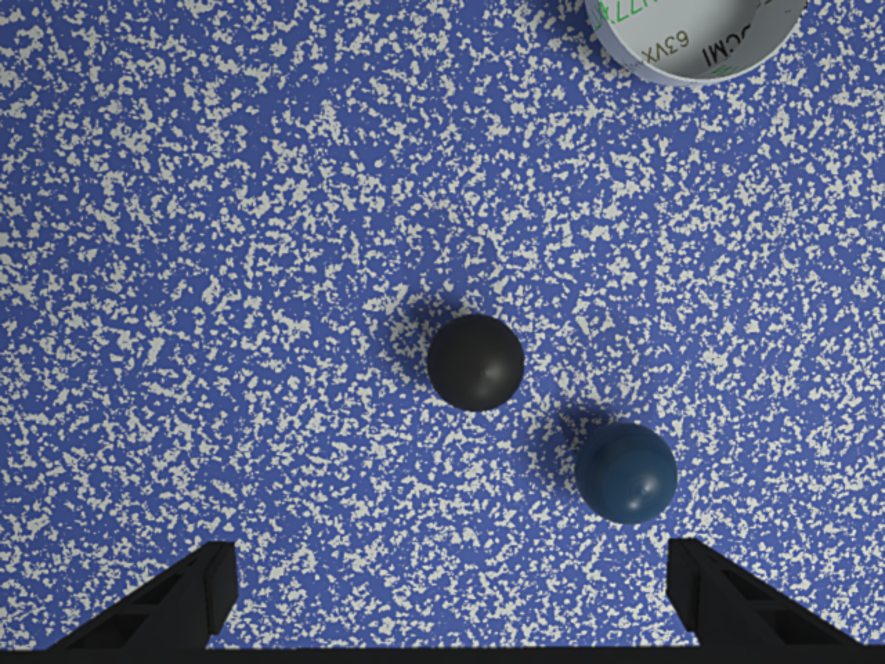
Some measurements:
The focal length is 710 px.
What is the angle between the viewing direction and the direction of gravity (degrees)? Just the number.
11

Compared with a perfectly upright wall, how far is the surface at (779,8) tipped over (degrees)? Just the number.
12

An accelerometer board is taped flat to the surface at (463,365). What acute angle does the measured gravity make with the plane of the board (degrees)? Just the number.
67

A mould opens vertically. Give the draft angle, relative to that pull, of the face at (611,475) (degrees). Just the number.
52

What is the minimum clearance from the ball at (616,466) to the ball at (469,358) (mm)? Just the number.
52

